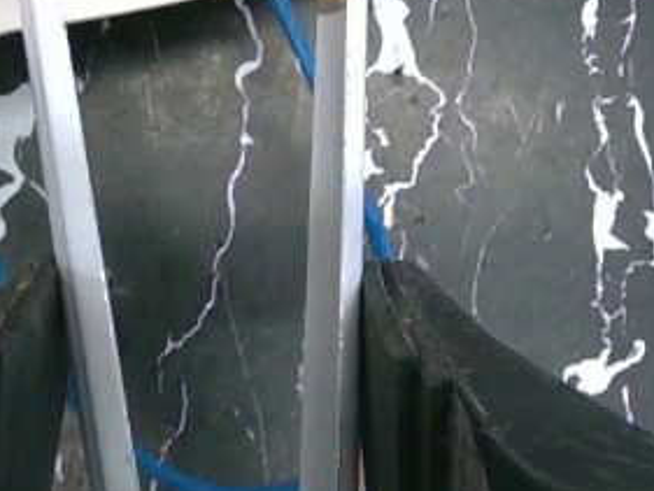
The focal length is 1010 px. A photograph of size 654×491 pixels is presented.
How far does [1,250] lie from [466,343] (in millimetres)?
163

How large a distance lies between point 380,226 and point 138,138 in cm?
6.3

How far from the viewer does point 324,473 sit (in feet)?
0.44

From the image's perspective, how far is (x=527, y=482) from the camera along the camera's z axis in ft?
0.22

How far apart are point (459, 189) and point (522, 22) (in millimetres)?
46

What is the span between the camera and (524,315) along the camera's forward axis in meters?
0.26

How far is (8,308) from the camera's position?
0.12 meters

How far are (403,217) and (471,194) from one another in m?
0.02

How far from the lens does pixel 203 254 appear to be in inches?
9.81

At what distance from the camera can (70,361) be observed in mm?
139

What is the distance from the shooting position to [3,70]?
0.786 feet

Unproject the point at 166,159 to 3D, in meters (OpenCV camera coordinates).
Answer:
(-0.040, -0.021, 0.247)

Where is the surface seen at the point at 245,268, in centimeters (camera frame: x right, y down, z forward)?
(-2.1, 0.5, 25.1)

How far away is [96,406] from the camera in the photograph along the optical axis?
13.9 centimetres

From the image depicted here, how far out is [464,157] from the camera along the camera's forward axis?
10.11 inches

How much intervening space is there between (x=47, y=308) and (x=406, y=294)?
0.04 metres

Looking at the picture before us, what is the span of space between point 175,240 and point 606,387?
4.56 inches

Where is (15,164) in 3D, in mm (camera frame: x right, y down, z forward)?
(-76, -20, 241)
